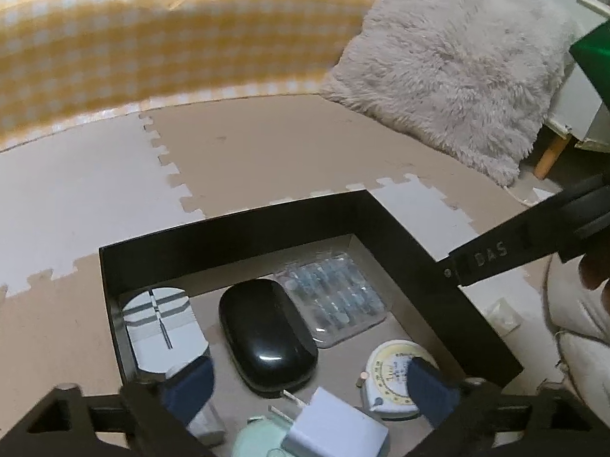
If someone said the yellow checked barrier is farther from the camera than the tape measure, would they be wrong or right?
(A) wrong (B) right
(B)
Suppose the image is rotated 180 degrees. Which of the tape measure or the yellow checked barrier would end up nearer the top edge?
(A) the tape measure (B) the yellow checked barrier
(A)
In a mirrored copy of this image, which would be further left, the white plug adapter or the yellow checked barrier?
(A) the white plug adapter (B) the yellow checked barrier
(A)
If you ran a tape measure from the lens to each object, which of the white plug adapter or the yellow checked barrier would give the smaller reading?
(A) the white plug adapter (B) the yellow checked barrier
(A)
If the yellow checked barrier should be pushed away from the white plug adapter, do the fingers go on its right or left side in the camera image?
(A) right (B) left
(A)
